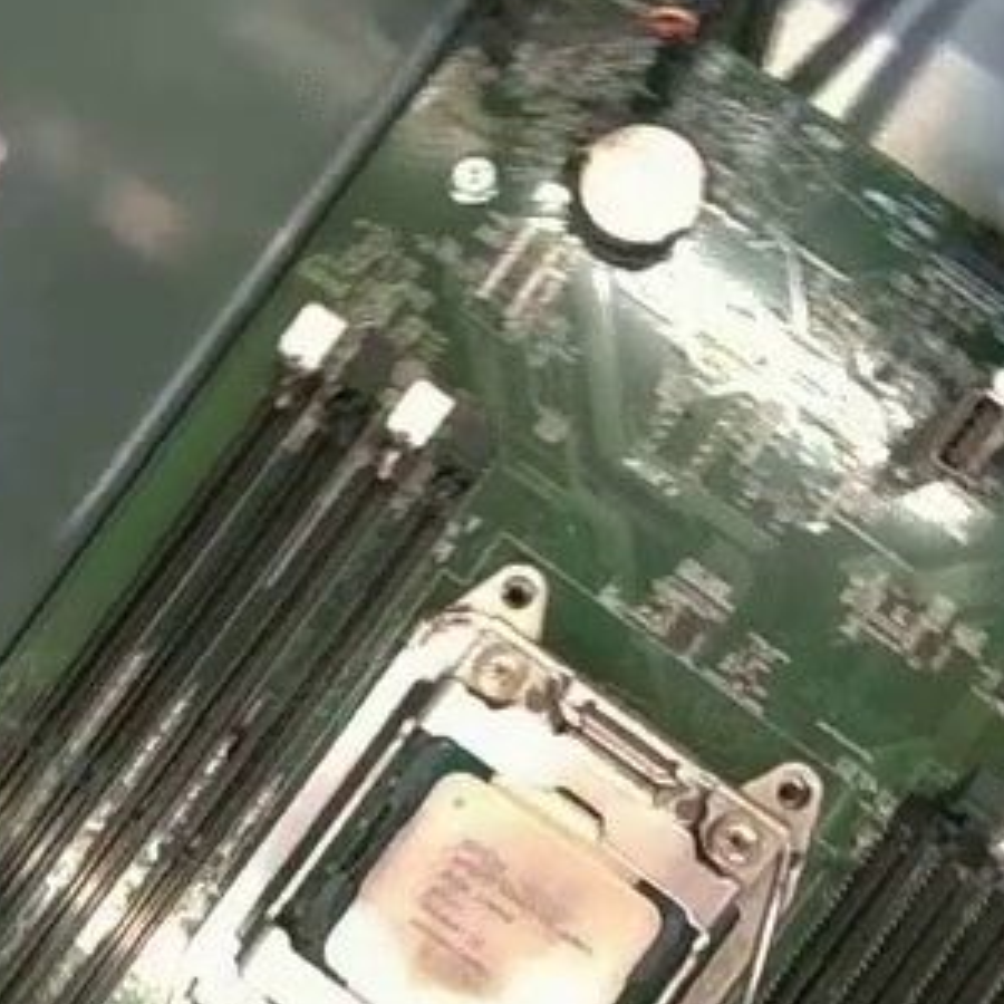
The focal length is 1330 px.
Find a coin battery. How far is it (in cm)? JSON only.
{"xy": [644, 182], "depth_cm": 21.6}
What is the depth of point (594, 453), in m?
0.22
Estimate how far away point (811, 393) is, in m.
0.22
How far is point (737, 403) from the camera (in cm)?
22.1
